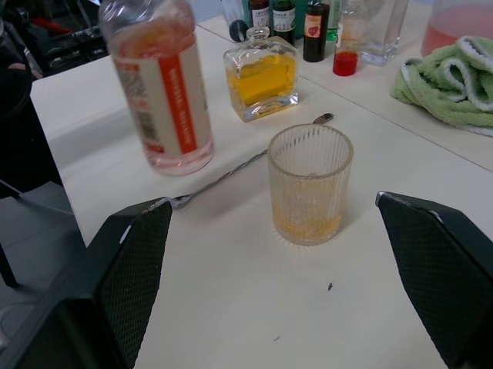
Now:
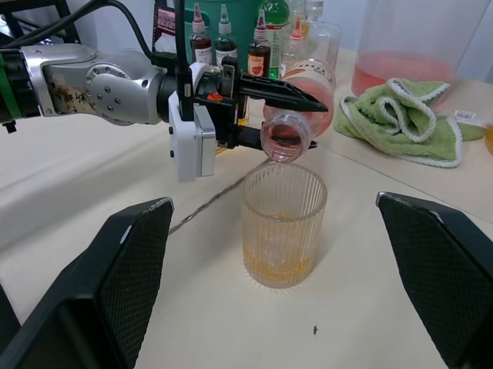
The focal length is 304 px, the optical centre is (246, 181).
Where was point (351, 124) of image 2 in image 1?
[409, 89]
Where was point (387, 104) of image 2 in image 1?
[452, 67]
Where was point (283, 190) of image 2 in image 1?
[313, 151]
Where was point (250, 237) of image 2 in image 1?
[276, 193]
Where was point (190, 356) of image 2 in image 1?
[214, 291]
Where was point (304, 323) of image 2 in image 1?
[319, 281]
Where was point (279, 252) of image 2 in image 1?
[301, 209]
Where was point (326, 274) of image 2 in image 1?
[352, 238]
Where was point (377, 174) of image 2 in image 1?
[430, 145]
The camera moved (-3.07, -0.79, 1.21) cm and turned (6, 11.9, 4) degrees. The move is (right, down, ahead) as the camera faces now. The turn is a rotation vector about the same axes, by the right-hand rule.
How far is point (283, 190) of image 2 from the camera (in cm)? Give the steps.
In image 1: (313, 151)
Lens distortion: small
Without the rotation = (313, 151) rotated by (-6, -11.9, -4) degrees = (248, 181)
Disparity in x = 248 - 283 = -35 px
Pixels from centre = 248 - 246 = 2 px
Depth = (focal length × move right - pixels from centre × move ahead) / disparity = (304 × (-3.07) - 2 × 1.21) / (-35) = (-933.28 - 2.42) / (-35) = -935.7 / (-35) = 26.7 cm
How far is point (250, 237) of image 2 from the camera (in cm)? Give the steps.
In image 1: (276, 193)
Lens distortion: small
Without the rotation = (276, 193) rotated by (-6, -11.9, -4) degrees = (215, 225)
Disparity in x = 215 - 250 = -35 px
Pixels from centre = 215 - 246 = -31 px
Depth = (focal length × move right - pixels from centre × move ahead) / disparity = (304 × (-3.07) - (-31) × 1.21) / (-35) = (-933.28 - (-37.51)) / (-35) = -895.77 / (-35) = 25.6 cm
